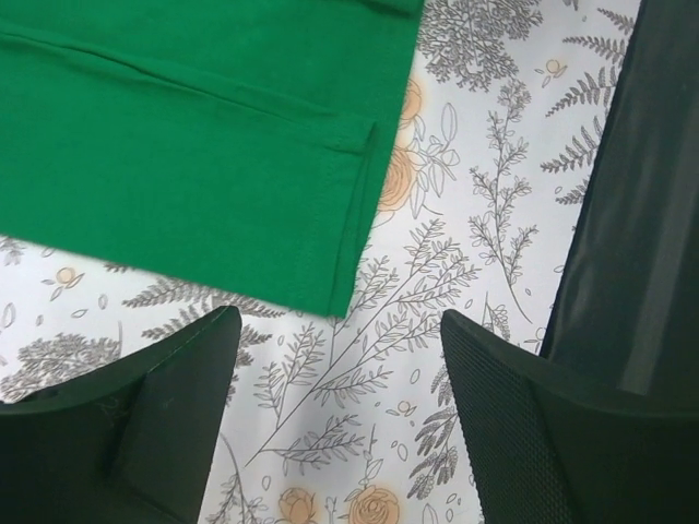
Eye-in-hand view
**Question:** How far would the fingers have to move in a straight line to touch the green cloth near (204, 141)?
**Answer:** It's 11.8 centimetres.

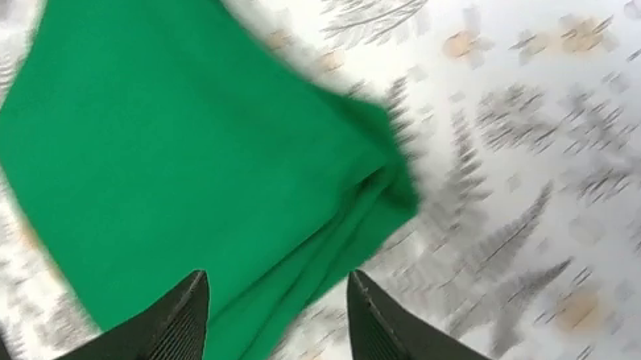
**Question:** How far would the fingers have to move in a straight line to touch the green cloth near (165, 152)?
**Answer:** It's 14.1 centimetres.

